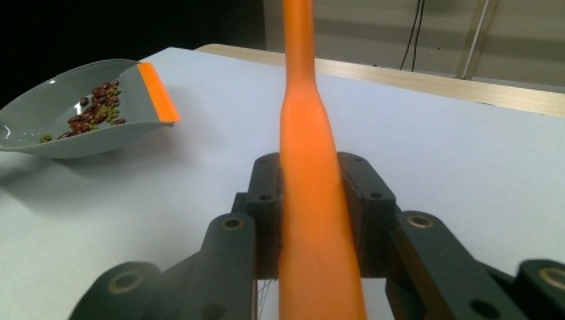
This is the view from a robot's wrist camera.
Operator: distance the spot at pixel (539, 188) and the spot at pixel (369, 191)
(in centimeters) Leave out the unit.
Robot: 21
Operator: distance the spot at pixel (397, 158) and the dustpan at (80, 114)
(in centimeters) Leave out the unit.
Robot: 37
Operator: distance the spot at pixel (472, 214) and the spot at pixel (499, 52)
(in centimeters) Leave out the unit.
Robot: 127
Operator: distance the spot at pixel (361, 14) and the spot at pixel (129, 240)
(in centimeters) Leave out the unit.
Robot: 136
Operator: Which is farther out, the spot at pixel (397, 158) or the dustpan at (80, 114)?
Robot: dustpan at (80, 114)
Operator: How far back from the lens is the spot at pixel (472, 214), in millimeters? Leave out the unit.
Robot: 199
